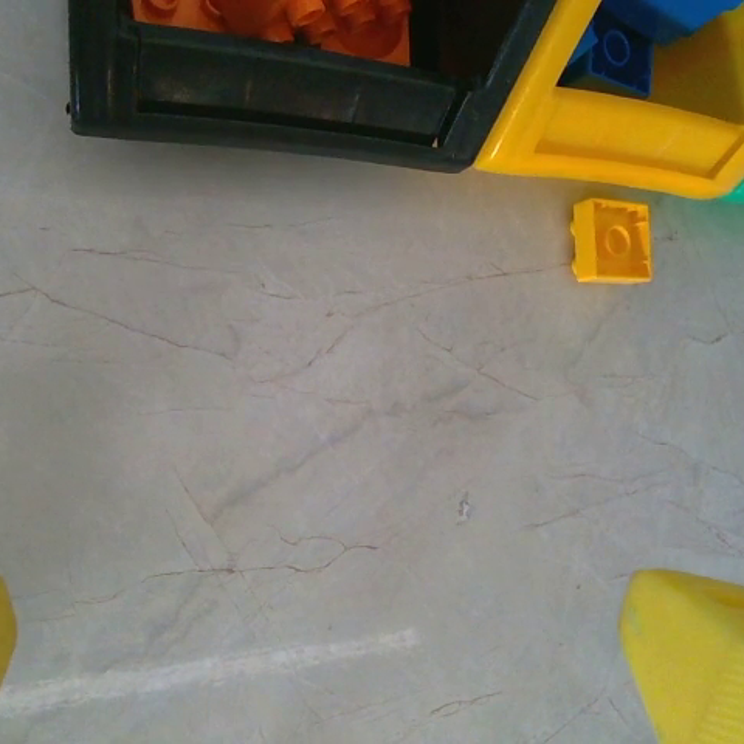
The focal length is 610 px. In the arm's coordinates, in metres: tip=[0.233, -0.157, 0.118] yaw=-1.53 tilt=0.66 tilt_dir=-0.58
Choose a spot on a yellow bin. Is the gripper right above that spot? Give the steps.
Yellow bin: at (630, 137)
Going straight down, the gripper lands at: (176, 510)
Offset right in the picture ≈ 0.141 m
Offset up in the picture ≈ 0.120 m
Picture right, in the arm's axes = (cos(yaw), sin(yaw)) = (cos(-1.53), sin(-1.53)) = (0.041, -0.999)
Picture up, in the arm's axes = (-sin(yaw), cos(yaw)) = (0.999, 0.041)
Move = offset right * picture right + offset up * picture up = 0.141 * (0.041, -0.999) + 0.120 * (0.999, 0.041) = (0.126, -0.136) m
Target = tip + move = (0.233, -0.157) + (0.126, -0.136) = (0.359, -0.293) m
Distance to move = sqrt(0.126^2 + (-0.136)^2) = 0.185 m
Lined up (within 0.02 m)? 0.185 >= 0.02, so no
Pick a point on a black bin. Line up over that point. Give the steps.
Black bin: at (289, 101)
Going straight down, the gripper lands at: (176, 510)
Offset right in the picture ≈ 0.022 m
Offset up in the picture ≈ 0.113 m
Picture right, in the arm's axes = (cos(yaw), sin(yaw)) = (cos(-1.53), sin(-1.53)) = (0.041, -0.999)
Picture up, in the arm's axes = (-sin(yaw), cos(yaw)) = (0.999, 0.041)
Move = offset right * picture right + offset up * picture up = 0.022 * (0.041, -0.999) + 0.113 * (0.999, 0.041) = (0.114, -0.017) m
Target = tip + move = (0.233, -0.157) + (0.114, -0.017) = (0.347, -0.174) m
Distance to move = sqrt(0.114^2 + (-0.017)^2) = 0.115 m
Already lined up (within 0.02 m)? 0.115 >= 0.02, so no
